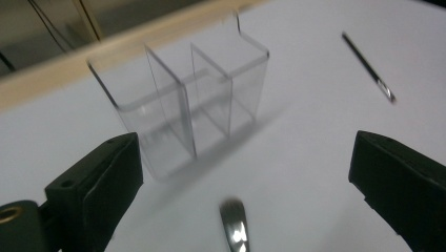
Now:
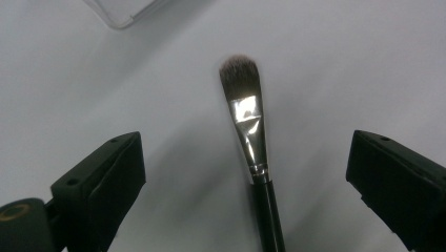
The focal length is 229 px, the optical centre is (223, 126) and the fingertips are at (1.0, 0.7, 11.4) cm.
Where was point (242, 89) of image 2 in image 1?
[234, 217]
